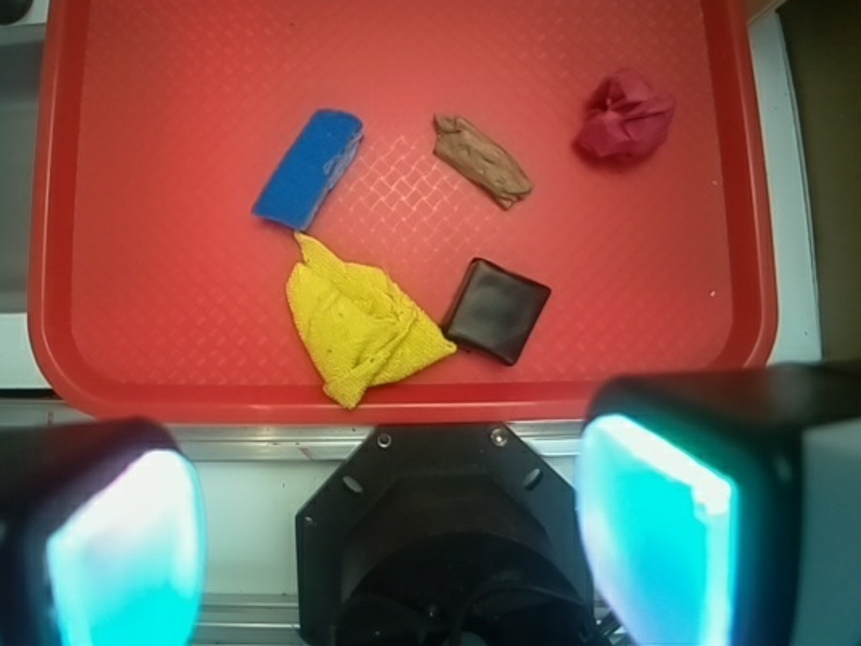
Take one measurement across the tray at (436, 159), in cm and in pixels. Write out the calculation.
Real size ~ 43.2 cm
Opposite edges: (37, 164), (761, 155)
Size in the image = sqrt((761 - 37)**2 + (164 - 155)**2) = 724 px
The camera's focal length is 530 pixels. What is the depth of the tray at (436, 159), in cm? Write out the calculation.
Distance = focal length * real size / size in the image = 530 * 43.2 / 724 = 31.6 cm
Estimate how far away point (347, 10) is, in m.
0.328
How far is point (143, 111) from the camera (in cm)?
32.1
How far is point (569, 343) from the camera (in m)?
0.309
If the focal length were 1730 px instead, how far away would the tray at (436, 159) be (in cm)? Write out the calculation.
Distance = focal length * real size / size in the image = 1730 * 43.2 / 724 = 103.2 cm
